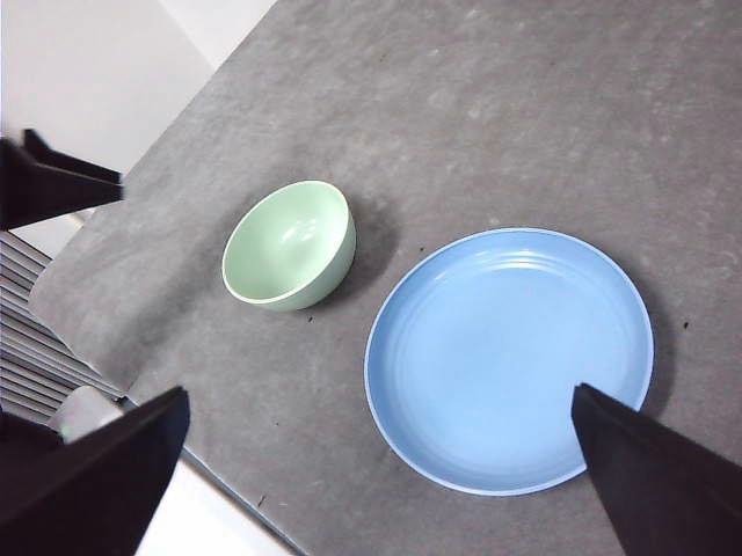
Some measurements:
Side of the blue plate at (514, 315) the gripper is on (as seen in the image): left
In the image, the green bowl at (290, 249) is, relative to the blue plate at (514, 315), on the left.
